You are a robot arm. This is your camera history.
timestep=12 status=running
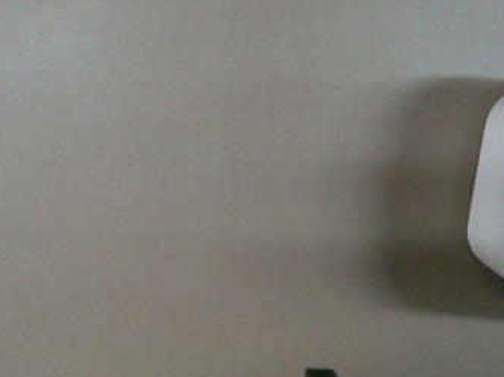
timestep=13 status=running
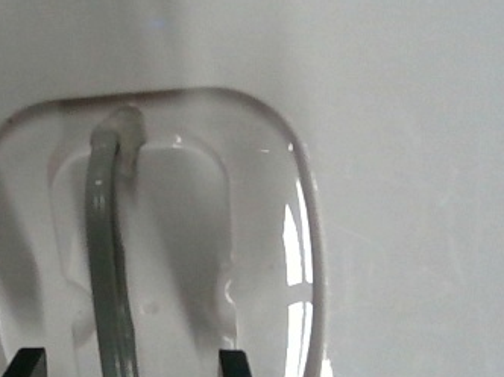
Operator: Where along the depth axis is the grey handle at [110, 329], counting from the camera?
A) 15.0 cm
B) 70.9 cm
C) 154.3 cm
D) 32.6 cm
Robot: A)
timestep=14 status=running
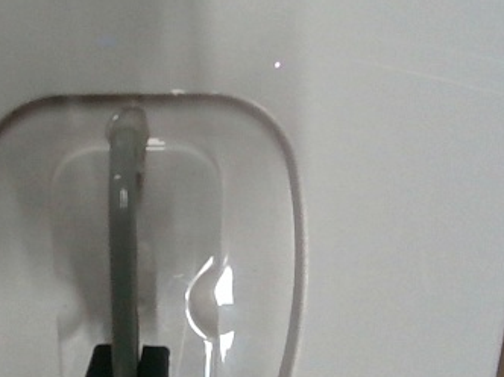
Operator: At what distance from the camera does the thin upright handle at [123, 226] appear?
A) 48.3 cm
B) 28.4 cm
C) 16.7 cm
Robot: C)
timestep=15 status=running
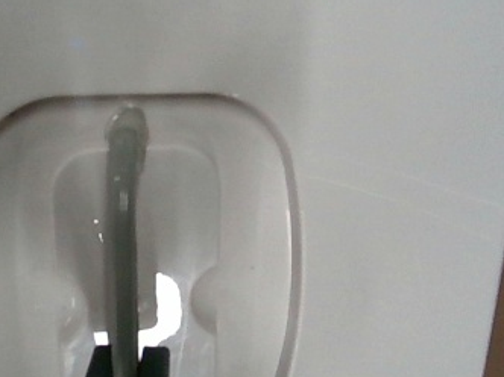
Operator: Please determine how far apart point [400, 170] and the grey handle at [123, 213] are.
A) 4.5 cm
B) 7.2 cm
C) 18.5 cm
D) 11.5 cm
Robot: D)
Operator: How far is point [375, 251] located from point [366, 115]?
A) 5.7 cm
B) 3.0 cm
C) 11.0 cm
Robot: A)
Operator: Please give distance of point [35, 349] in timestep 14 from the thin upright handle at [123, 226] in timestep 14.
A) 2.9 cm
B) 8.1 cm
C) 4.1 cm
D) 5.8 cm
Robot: B)
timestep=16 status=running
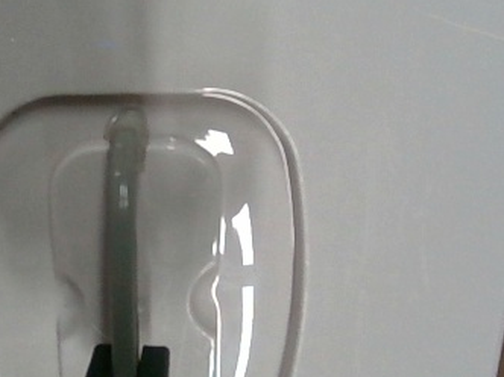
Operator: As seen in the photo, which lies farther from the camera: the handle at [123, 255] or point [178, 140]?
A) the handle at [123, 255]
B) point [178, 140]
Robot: B)
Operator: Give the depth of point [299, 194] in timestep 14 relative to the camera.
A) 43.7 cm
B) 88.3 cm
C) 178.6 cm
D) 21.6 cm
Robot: D)
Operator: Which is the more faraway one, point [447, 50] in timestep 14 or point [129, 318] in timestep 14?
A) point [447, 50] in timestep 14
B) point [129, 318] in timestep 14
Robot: A)
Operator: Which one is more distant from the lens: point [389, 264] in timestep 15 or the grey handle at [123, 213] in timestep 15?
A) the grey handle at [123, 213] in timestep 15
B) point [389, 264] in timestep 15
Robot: B)
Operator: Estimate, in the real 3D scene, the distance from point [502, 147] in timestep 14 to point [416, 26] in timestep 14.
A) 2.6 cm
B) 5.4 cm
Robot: B)
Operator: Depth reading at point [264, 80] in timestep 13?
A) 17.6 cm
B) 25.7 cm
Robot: A)
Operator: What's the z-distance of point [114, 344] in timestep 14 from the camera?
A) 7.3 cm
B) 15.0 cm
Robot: B)
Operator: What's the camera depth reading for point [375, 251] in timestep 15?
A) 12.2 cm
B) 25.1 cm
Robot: B)
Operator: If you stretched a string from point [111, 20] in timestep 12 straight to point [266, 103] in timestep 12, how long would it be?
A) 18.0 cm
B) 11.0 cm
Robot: A)
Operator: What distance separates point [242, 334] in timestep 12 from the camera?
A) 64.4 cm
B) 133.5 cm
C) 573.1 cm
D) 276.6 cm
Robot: A)
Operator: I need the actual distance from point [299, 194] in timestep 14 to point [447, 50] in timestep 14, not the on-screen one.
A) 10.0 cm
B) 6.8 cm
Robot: B)
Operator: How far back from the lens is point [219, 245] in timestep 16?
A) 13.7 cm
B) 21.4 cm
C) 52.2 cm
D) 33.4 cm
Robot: B)
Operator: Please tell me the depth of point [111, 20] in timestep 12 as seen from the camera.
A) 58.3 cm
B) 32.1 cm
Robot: A)
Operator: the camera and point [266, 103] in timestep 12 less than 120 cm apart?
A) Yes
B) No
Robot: A)
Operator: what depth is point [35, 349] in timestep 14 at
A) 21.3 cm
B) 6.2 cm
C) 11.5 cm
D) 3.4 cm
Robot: A)
